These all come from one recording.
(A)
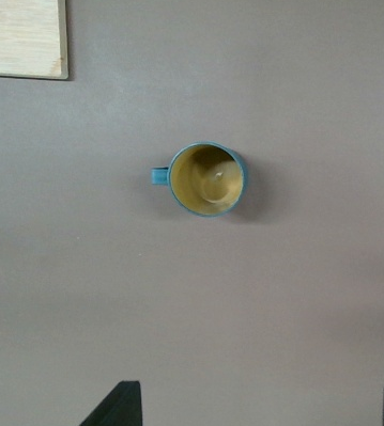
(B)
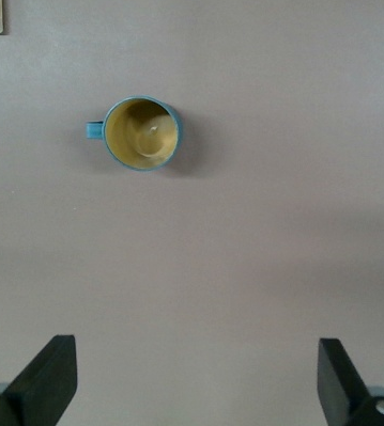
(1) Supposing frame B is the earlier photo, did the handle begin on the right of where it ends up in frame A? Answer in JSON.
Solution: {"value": "no"}
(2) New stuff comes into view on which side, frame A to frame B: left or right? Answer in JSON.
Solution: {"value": "right"}
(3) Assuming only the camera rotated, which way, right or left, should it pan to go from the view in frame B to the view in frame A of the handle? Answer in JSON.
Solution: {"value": "left"}
